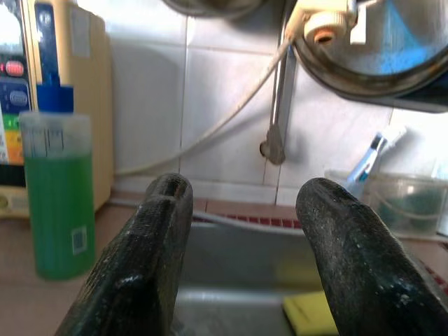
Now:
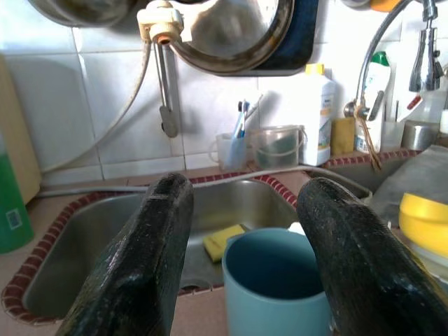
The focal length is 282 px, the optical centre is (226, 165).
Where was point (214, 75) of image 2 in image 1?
[340, 97]
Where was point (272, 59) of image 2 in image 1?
[427, 88]
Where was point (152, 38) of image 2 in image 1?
[307, 32]
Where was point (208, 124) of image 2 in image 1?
[317, 155]
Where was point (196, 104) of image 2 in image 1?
[307, 128]
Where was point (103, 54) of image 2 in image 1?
[214, 52]
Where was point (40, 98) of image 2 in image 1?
[133, 91]
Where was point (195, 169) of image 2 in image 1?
[287, 207]
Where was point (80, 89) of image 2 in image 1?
[178, 87]
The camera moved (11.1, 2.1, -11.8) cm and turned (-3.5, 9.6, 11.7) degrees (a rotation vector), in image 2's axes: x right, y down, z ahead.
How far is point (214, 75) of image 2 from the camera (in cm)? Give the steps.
Same point in image 1: (340, 97)
Lens distortion: small
Without the rotation = (340, 97) rotated by (3.5, -9.6, -11.7) degrees = (273, 66)
Shift in x = 273 - 214 = 59 px
Pixels from centre = 273 - 226 = 47 px
Depth = (focal length * move right - pixels from centre * move ahead) / shift = (282 * 11.1 - 47 * (-11.8)) / 59 = (3130.2 - (-554.6)) / 59 = 3684.8 / 59 = 62.5 cm
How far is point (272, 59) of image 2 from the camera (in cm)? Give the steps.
Same point in image 1: (427, 88)
Lens distortion: small
Without the rotation = (427, 88) rotated by (3.5, -9.6, -11.7) degrees = (347, 45)
Shift in x = 347 - 272 = 75 px
Pixels from centre = 347 - 226 = 121 px
Depth = (focal length * move right - pixels from centre * move ahead) / shift = (282 * 11.1 - 121 * (-11.8)) / 75 = (3130.2 - (-1427.8)) / 75 = 4558 / 75 = 60.8 cm
